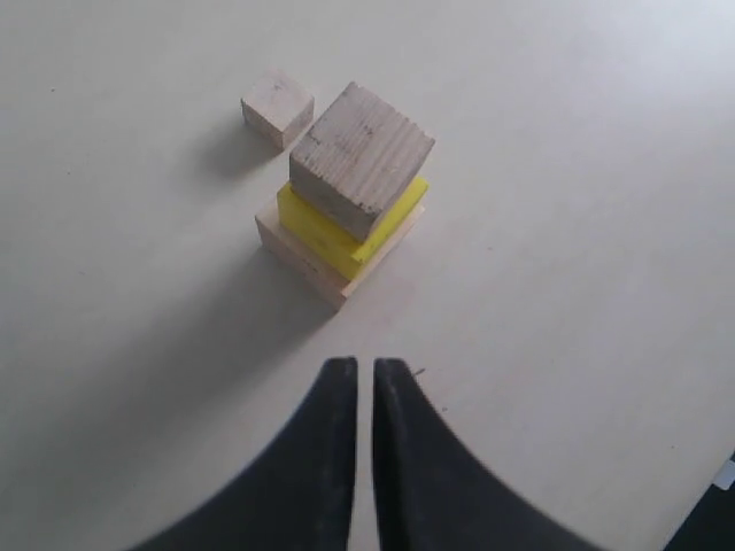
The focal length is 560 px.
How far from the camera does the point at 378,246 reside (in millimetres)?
313

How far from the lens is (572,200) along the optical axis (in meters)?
0.47

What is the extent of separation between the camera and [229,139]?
450 mm

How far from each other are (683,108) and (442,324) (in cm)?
29.2

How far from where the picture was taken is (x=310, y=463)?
0.08 metres

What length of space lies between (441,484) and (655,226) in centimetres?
46.5

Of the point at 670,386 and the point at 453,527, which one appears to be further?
the point at 670,386

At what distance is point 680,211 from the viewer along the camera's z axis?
1.571 ft

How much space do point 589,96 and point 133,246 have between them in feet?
1.30

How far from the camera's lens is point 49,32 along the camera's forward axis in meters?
0.45

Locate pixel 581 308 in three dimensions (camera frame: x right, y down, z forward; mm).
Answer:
(172, 46, 451)

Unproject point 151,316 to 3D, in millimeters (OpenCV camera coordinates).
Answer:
(-156, 48, 414)

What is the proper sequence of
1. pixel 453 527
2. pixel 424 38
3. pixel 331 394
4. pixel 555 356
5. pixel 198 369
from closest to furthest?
pixel 453 527, pixel 331 394, pixel 198 369, pixel 555 356, pixel 424 38

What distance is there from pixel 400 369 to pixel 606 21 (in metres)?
0.51

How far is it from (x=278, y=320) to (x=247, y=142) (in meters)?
0.14

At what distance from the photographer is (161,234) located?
42.8cm

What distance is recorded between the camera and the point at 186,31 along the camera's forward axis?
0.47 meters

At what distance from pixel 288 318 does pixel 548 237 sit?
0.22 metres

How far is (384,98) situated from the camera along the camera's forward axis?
472 millimetres

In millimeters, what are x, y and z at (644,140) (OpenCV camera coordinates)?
(240, -94, 490)

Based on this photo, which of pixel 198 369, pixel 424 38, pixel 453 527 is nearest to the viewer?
pixel 453 527

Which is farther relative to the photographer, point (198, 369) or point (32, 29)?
point (32, 29)

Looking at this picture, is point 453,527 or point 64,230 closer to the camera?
point 453,527
